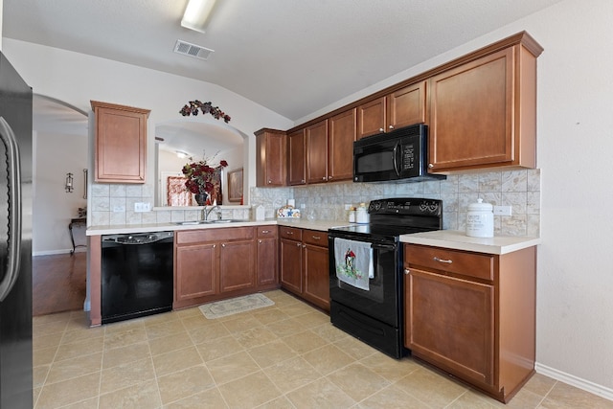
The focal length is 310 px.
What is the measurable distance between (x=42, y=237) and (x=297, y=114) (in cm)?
601

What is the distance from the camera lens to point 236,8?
2.46 metres

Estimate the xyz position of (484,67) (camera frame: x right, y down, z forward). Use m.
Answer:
(1.17, -0.90, 2.02)

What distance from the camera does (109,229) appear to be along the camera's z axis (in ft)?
9.24

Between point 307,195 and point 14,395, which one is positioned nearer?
point 14,395

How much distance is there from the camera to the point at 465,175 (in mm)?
2463

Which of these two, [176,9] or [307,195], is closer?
[176,9]

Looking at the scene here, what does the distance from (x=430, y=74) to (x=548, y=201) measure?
3.97 feet

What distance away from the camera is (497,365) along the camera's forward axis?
1.72 m

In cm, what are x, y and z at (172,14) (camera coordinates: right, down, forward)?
(-113, -160, 258)

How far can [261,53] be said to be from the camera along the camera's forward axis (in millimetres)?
3100

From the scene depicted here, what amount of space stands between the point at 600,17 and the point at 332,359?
276 centimetres

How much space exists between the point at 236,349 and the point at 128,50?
10.1 ft

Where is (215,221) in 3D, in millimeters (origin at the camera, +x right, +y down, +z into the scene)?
(-1137, 217, 3844)

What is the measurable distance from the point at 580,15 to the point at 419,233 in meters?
1.68

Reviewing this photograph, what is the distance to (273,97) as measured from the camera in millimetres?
4039

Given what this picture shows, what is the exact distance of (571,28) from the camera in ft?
6.32

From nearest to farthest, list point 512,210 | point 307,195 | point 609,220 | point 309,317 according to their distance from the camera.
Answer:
point 609,220
point 512,210
point 309,317
point 307,195

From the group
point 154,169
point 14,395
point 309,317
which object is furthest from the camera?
point 154,169

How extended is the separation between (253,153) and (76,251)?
5126mm

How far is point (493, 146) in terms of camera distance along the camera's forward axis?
6.47ft

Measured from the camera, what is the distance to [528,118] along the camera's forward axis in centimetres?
198

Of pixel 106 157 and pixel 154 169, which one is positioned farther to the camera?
pixel 154 169
